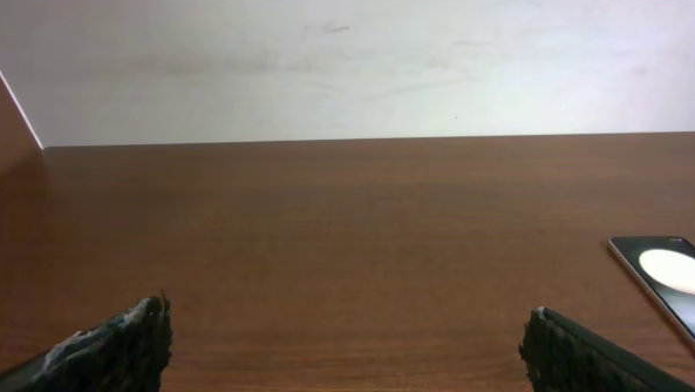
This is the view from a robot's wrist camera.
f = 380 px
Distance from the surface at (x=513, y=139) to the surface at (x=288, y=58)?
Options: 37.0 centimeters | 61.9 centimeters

37.0 centimeters

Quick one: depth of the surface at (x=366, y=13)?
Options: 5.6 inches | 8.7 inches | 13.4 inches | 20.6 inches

20.6 inches

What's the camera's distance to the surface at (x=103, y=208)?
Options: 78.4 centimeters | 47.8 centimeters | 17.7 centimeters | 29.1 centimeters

47.8 centimeters

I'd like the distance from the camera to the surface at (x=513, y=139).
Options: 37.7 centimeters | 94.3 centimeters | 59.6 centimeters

59.6 centimeters

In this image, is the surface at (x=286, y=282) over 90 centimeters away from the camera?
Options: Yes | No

No

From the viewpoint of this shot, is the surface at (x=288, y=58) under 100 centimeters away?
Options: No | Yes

Yes

